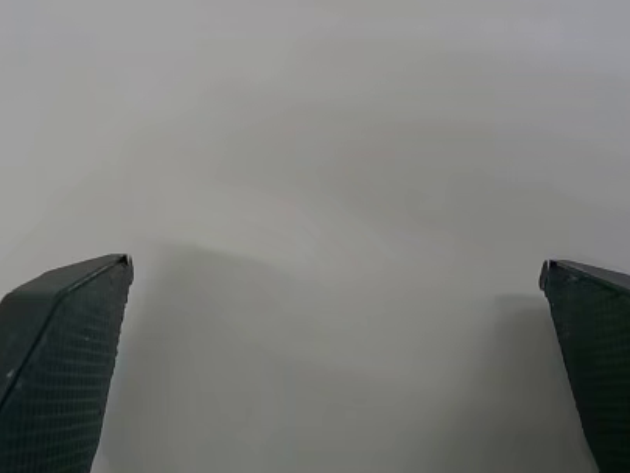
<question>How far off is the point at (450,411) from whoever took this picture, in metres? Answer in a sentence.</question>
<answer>Seen from the camera, the point at (450,411) lies at a depth of 0.098 metres.</answer>
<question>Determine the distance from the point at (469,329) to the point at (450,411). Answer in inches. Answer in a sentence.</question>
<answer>The point at (469,329) and the point at (450,411) sit about 0.6 inches from each other.</answer>
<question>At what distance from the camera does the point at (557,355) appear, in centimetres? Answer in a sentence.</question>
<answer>The distance from the camera to the point at (557,355) is 10.4 centimetres.</answer>
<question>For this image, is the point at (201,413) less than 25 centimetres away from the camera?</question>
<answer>yes</answer>
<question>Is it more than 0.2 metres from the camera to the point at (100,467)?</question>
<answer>no</answer>
